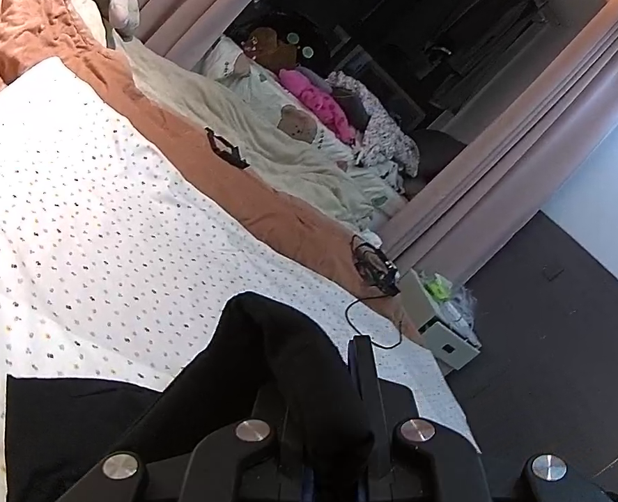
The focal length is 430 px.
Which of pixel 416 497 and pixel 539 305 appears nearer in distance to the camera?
pixel 416 497

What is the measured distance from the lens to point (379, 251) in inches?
47.50

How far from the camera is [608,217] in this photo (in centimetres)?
174.6

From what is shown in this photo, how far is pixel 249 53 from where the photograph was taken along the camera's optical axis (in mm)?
1757

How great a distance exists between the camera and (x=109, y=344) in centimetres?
45.4

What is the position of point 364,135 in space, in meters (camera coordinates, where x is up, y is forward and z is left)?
(0.529, 1.912, -0.253)

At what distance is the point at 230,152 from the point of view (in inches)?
38.11

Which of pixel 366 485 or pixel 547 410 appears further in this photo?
pixel 547 410

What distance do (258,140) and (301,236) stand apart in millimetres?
453

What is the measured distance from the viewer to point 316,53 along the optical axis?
209.7 cm

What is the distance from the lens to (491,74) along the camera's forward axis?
7.789 ft

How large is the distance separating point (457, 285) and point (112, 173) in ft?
6.07

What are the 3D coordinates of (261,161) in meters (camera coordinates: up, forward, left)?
(0.240, 1.144, 0.129)

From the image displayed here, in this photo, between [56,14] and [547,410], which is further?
[547,410]

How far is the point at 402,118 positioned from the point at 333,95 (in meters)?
0.79

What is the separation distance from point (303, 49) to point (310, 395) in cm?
226.1

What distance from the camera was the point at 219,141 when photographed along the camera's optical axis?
3.330 ft
